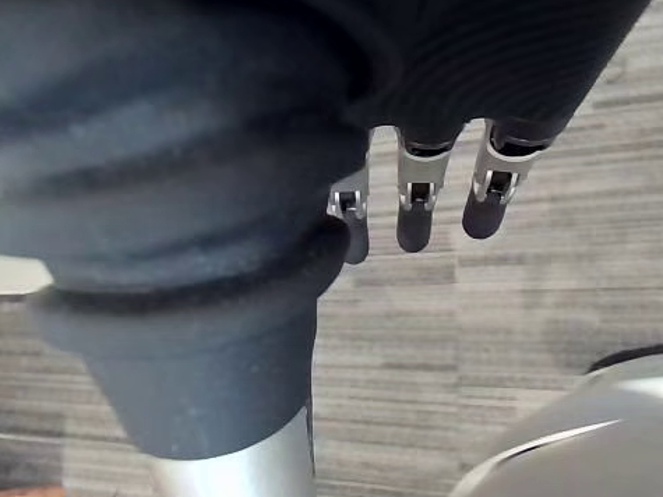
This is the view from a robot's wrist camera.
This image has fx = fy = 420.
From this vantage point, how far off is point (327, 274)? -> 65mm or so.
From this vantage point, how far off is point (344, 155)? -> 62mm or so.
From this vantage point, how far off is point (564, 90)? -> 83mm or so.
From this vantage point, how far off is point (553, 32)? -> 65mm or so.
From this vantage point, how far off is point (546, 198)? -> 539mm or so.
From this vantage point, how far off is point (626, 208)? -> 505mm or so.
